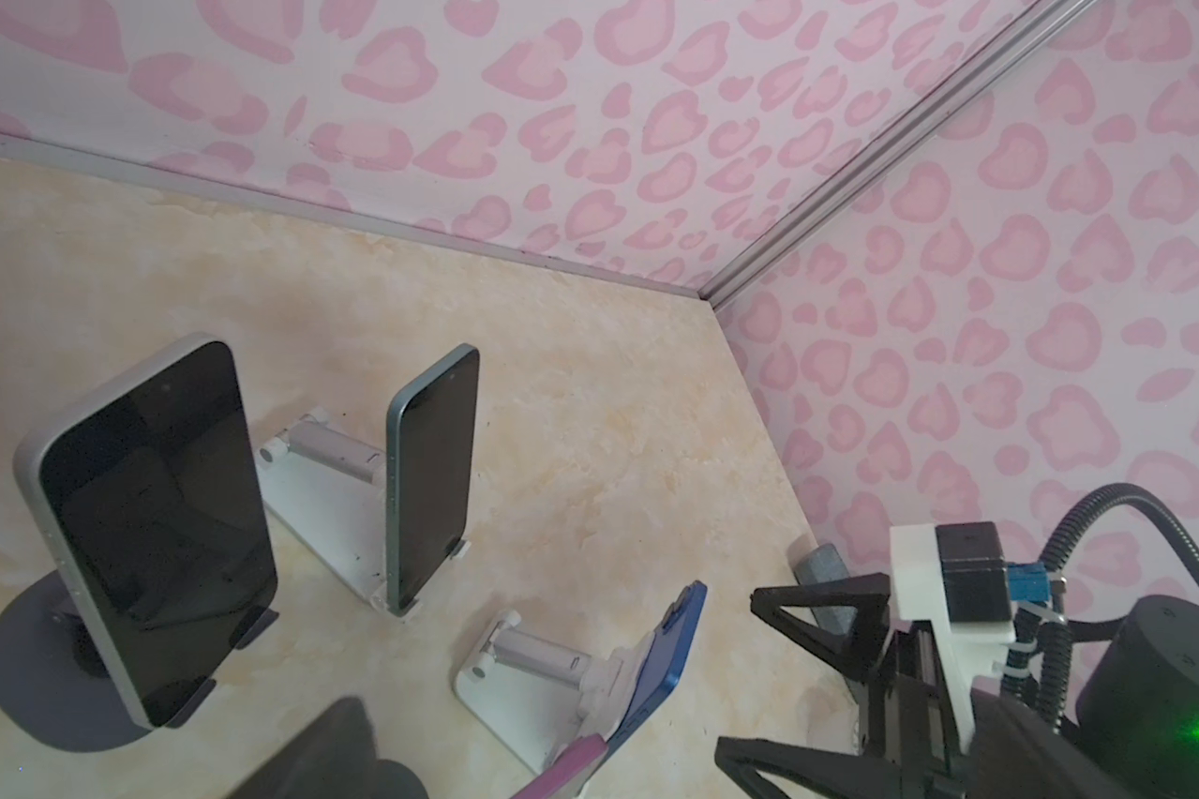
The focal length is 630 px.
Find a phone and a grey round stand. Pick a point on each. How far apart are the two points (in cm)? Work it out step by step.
Phone: pixel (134, 471), depth ≈ 20.6 cm
Grey round stand: pixel (66, 705), depth ≈ 27.4 cm
Difference in the image plane ≈ 13.8 cm
Depth difference = 27.4 − 20.6 = 6.8 cm
Straight-line distance = √(difference in the image plane² + depth difference²) = √(13.8² + 6.8²) = 15.4 cm
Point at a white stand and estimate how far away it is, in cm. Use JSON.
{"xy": [547, 693], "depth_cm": 43.4}
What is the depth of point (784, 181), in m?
0.785
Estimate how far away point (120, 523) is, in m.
0.207
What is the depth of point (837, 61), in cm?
63.8
